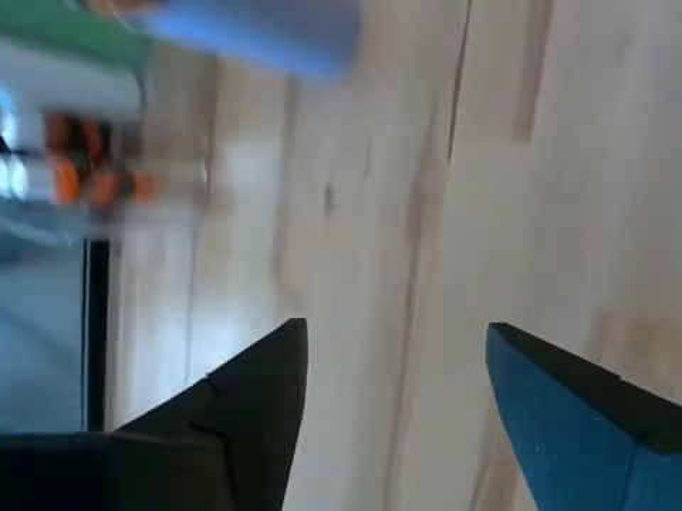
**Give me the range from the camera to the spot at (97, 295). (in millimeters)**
487 mm

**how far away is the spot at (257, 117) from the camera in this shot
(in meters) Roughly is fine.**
0.35 m

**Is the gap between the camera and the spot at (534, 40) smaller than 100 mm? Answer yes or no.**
no

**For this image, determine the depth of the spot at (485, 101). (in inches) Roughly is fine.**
10 in

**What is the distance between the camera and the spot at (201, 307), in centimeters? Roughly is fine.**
40 cm

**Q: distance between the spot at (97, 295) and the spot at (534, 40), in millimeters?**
462 mm

